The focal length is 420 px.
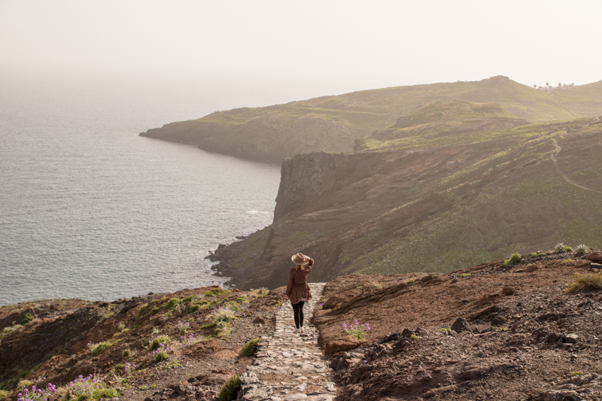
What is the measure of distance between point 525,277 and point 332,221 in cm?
4705

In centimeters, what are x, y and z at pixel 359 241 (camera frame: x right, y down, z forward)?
(728, 507, 5212)

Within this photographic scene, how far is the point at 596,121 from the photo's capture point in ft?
202

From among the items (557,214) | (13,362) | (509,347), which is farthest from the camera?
(557,214)

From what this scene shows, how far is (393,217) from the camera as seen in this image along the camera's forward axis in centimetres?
5444

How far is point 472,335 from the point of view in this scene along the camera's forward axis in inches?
498

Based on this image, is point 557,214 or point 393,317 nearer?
point 393,317

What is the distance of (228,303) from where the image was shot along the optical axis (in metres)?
25.3

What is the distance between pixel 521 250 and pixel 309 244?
27911 millimetres

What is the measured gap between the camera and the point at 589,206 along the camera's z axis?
41625mm

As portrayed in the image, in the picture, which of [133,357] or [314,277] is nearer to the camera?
[133,357]

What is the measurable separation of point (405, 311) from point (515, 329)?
681 centimetres

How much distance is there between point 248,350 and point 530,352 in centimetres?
952

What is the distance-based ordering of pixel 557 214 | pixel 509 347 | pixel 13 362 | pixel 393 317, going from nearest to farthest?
pixel 509 347
pixel 393 317
pixel 13 362
pixel 557 214

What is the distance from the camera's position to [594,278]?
13680 millimetres

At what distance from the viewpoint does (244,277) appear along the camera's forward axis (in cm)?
6906

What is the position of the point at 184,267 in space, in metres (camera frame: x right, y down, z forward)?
(-20.53, 11.83, 73.75)

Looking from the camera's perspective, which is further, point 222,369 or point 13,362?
point 13,362

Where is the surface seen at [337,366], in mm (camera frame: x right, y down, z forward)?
(1127, 5114, 12898)

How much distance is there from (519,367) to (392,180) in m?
62.4

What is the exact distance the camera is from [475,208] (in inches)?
1884

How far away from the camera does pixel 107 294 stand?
63875 mm

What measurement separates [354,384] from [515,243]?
35.8 metres
